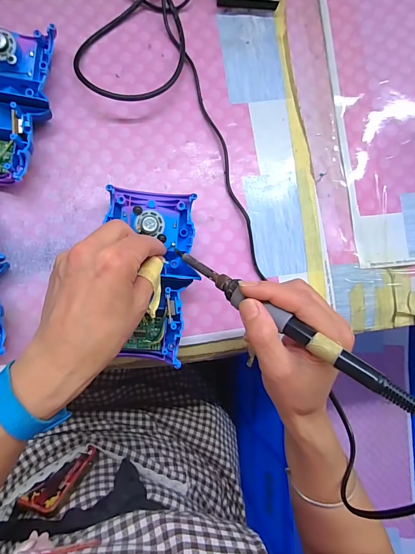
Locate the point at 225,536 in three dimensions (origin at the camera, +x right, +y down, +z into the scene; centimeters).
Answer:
(1.1, 18.3, 23.8)

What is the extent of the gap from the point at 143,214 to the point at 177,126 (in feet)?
0.40

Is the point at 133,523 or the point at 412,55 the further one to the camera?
the point at 412,55

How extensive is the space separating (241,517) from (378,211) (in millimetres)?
413

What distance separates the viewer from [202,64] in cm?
35.7

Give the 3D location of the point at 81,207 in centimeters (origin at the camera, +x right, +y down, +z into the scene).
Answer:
(-12.7, -6.9, 31.9)

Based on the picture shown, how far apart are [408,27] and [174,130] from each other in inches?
11.42

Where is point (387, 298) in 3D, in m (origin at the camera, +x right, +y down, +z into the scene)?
(0.190, 0.023, 0.370)

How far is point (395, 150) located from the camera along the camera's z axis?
1.250 feet

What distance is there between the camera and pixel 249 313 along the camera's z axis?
0.793ft

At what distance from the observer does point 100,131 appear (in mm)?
333

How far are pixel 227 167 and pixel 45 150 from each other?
186 mm

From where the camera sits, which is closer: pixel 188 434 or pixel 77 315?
pixel 77 315

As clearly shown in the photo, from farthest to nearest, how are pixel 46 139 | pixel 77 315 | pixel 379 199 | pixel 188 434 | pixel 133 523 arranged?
1. pixel 188 434
2. pixel 379 199
3. pixel 46 139
4. pixel 133 523
5. pixel 77 315

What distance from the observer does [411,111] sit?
376 millimetres

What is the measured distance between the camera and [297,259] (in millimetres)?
352

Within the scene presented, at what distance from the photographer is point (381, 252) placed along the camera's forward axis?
1.217 ft

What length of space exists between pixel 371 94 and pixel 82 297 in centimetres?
38.3

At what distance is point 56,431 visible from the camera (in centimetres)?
40.7

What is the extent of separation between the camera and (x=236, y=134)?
356mm

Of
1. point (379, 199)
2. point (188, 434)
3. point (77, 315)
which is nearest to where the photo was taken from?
point (77, 315)

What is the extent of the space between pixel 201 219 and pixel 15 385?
0.22m

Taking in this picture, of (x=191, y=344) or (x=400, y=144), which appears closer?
(x=191, y=344)
